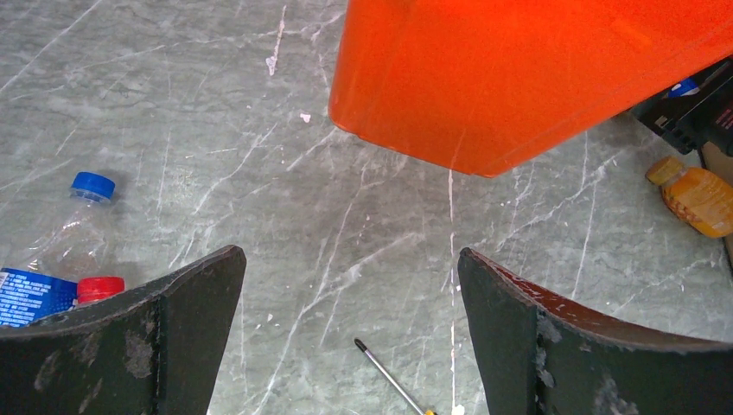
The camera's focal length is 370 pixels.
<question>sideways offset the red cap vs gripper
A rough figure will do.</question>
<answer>Left 8 in</answer>
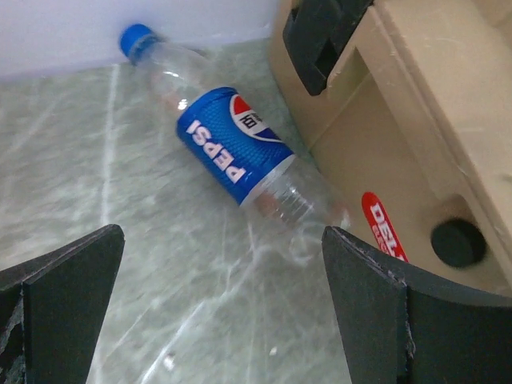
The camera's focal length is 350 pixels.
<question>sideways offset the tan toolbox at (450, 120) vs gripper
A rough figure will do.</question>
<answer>Right 3 in</answer>
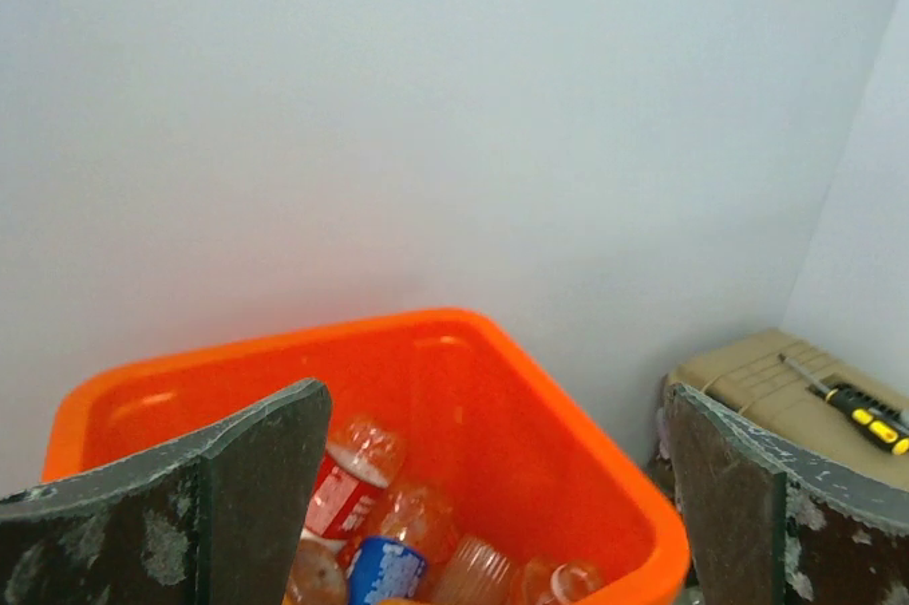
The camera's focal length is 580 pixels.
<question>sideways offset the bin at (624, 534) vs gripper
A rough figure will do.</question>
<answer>Right 3 in</answer>
